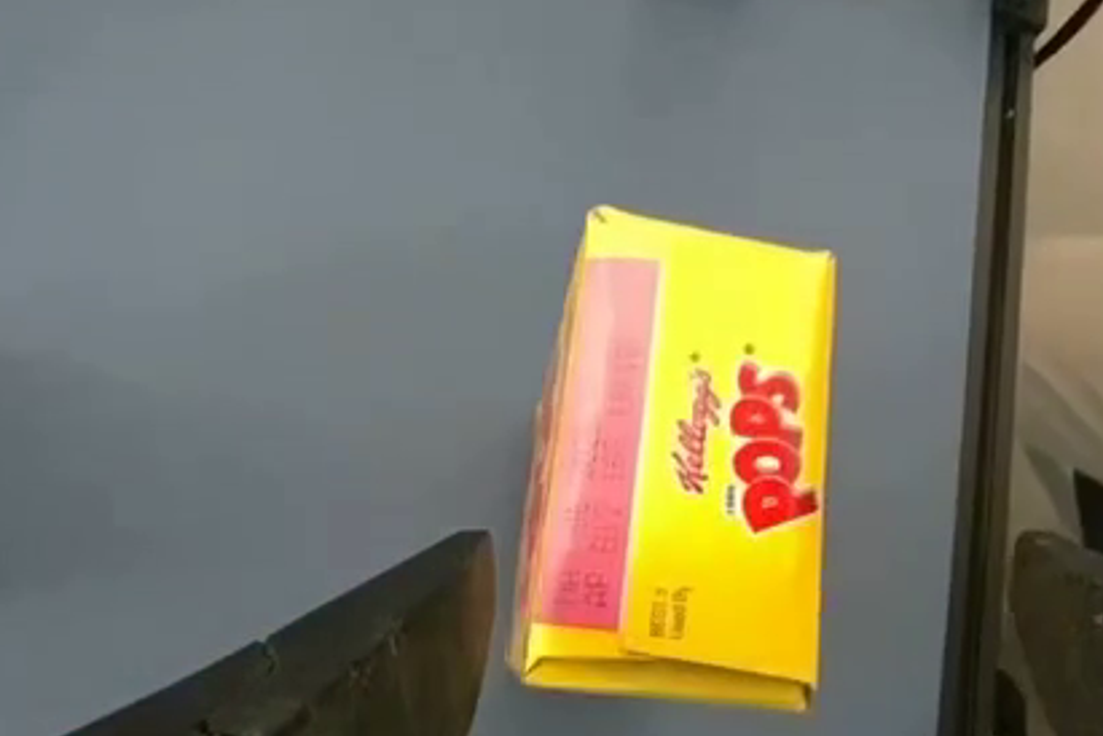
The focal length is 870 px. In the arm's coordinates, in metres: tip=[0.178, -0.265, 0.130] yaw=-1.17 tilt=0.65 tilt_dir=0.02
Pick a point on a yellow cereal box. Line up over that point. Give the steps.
Yellow cereal box: at (666, 573)
Spot straight below the gripper: (743, 571)
Offset right in the picture ≈ -0.010 m
Offset up in the picture ≈ 0.000 m
Picture right, in the arm's axes = (cos(yaw), sin(yaw)) = (cos(-1.17), sin(-1.17)) = (0.390, -0.921)
Picture up, in the arm's axes = (-sin(yaw), cos(yaw)) = (0.921, 0.390)
Move = offset right * picture right + offset up * picture up = -0.010 * (0.390, -0.921) + 0.000 * (0.921, 0.390) = (-0.004, 0.009) m
New position = tip + move = (0.178, -0.265) + (-0.004, 0.009) = (0.174, -0.256) m
Distance to move = sqrt((-0.004)^2 + 0.009^2) = 0.010 m
Already lined up (within 0.02 m)? 0.010 < 0.02, so yes
